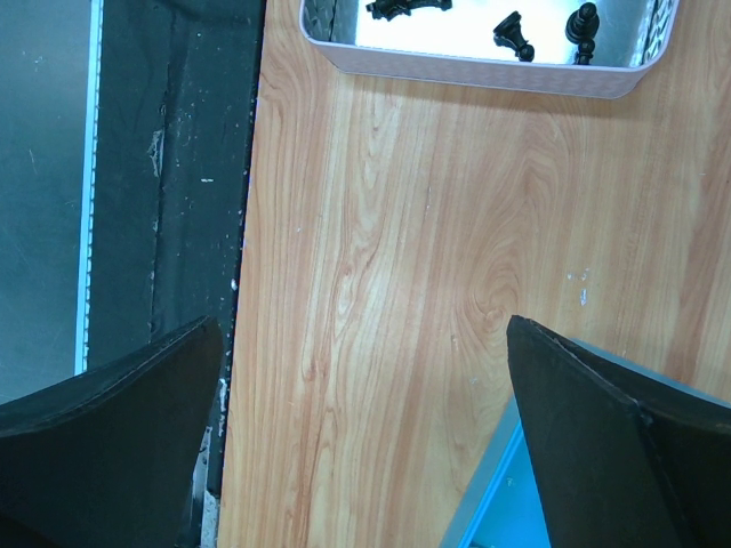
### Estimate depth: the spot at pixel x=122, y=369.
The depth is 100 mm.

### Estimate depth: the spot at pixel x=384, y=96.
The depth is 289 mm.

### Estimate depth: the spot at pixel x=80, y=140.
The depth is 346 mm.

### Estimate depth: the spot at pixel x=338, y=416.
The depth is 321 mm.

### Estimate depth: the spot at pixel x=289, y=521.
The depth is 340 mm.

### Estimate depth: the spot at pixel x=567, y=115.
The depth is 263 mm.

